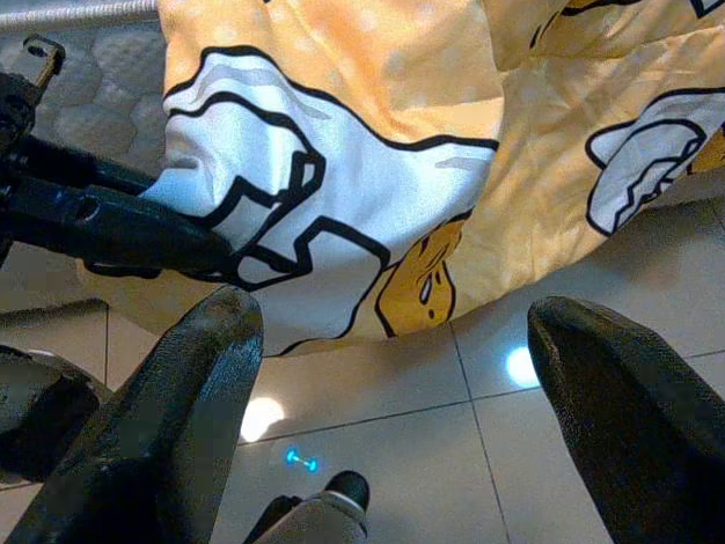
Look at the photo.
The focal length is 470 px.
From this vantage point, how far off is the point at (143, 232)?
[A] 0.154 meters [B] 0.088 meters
A
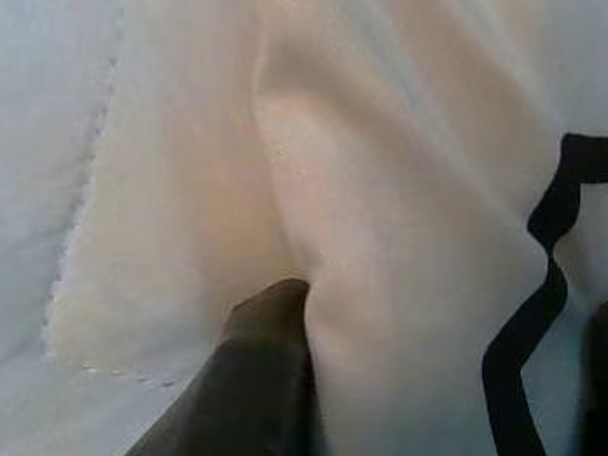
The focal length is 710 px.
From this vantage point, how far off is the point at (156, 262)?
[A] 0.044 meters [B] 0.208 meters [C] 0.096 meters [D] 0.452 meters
C
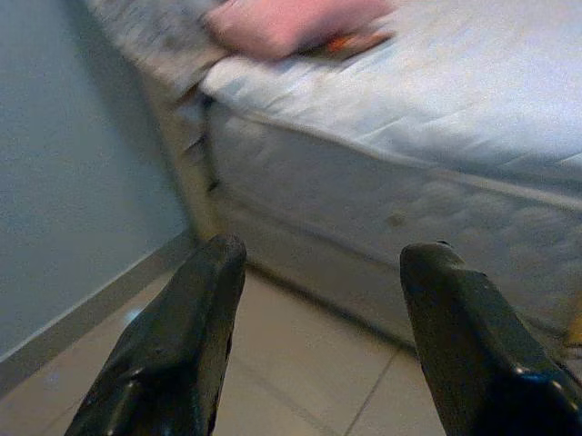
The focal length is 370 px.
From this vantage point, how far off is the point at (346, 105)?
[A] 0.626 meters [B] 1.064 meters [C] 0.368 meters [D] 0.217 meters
A
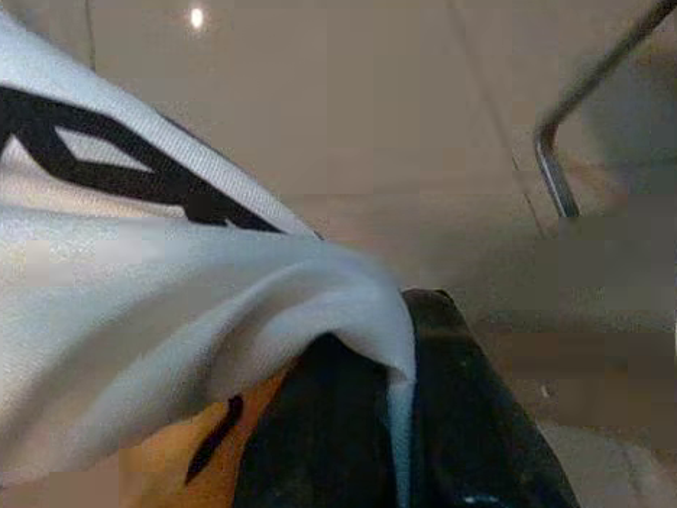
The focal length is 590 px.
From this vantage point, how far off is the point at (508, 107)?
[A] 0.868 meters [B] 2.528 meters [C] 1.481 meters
A
